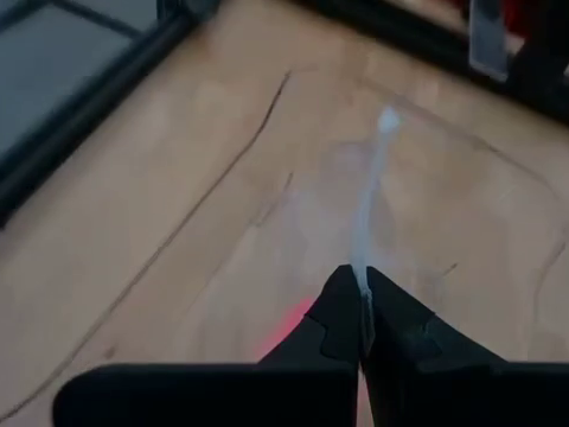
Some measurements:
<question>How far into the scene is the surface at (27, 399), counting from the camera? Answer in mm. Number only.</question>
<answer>194</answer>
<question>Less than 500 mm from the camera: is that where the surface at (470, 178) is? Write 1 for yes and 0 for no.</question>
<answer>1</answer>
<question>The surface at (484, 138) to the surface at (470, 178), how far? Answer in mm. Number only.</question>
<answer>73</answer>
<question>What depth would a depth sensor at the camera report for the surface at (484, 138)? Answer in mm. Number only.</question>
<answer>393</answer>
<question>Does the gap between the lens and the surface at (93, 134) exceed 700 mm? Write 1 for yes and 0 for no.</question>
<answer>0</answer>
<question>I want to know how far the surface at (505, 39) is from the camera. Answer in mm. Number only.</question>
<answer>481</answer>
